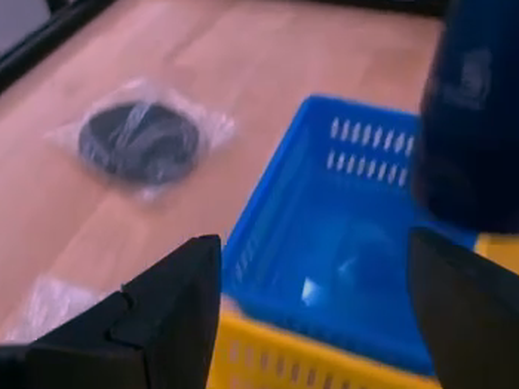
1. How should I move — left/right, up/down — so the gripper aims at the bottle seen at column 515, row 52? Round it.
About 0.04 meters to the right and 0.04 meters up.
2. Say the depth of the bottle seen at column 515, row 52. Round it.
Approximately 0.09 meters.
